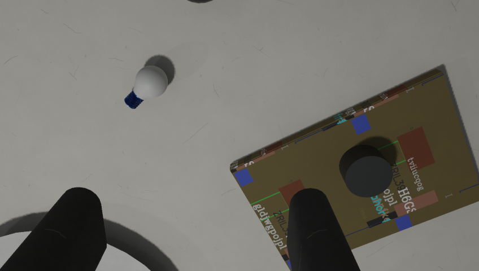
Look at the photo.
how much further forward from fingertips to the book located at x=400, y=134
Answer: 18.9 cm
In this image, is the bulb located at x=147, y=86 less than 10 cm from the tips of the fingers? Return a boolean.
Answer: False
Figure out the distance from the fingertips to the cylinder located at x=365, y=171.
Answer: 21.7 cm
how do i move the hand so it points straight at pixel x=87, y=29, left/right and up/down
Answer: Left: 10.4 cm; up: 3.5 cm
Could you estimate how far pixel x=456, y=193 is from the camera?
Answer: 31.9 cm
With 50 cm more along my pointing direction, would I still be short of pixel x=87, y=29? Return a boolean.
Answer: False
Report the distance pixel x=174, y=7 lies ahead of the fingertips along the gripper's heading.
Answer: 20.7 cm
Pixel x=174, y=7 is the target. How far do I shift sideways and vertically to align?
Answer: Left: 3.4 cm; up: 5.1 cm
